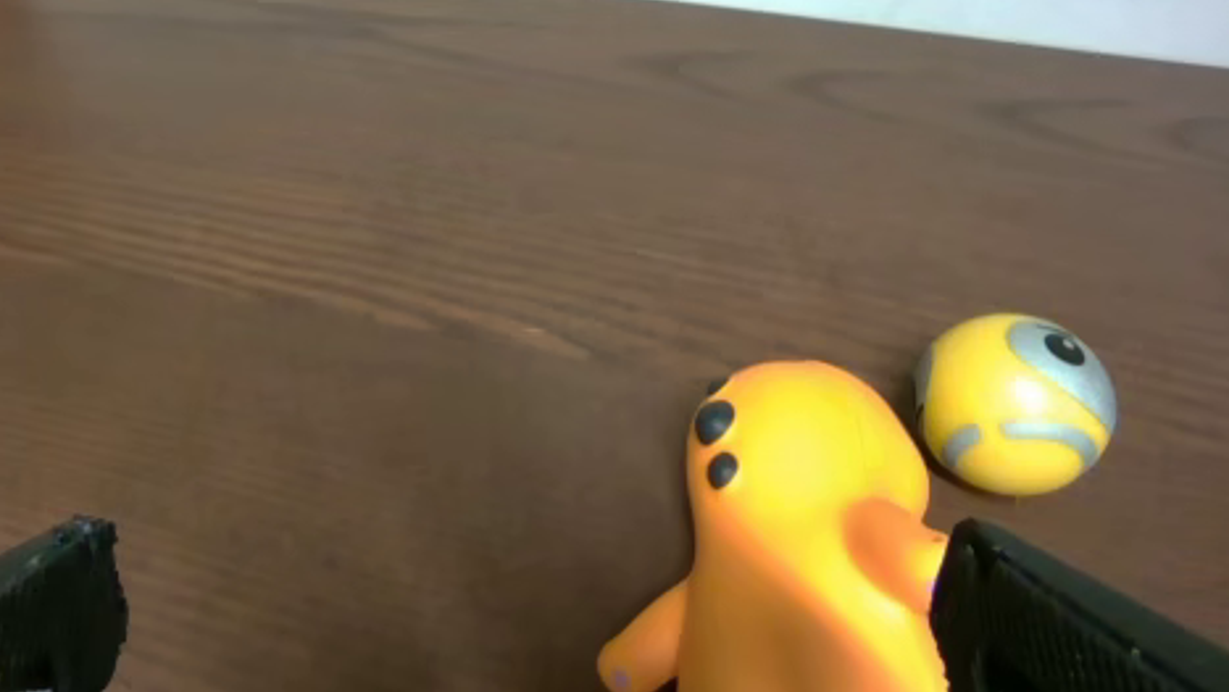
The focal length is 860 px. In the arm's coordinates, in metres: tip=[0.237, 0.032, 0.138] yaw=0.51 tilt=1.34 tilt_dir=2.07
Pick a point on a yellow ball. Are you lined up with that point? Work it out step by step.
Yellow ball: pixel (1019, 406)
Spot straight below the gripper: below the picture
Offset right in the picture ~ 0.155 m
Offset up in the picture ~ 0.119 m
Picture right, in the arm's axes = (cos(yaw), sin(yaw)) = (cos(0.51), sin(0.51)) = (0.873, 0.488)
Picture up, in the arm's axes = (-sin(yaw), cos(yaw)) = (-0.488, 0.873)
Move = offset right * picture right + offset up * picture up = 0.155 * (0.873, 0.488) + 0.119 * (-0.488, 0.873) = (0.077, 0.180) m
New position = tip + move = (0.237, 0.032) + (0.077, 0.180) = (0.314, 0.212) m
Length of the move = sqrt(0.077**2 + 0.180**2) = 0.196 m
Lined up (within 0.02 m)? 0.196 >= 0.02, so no
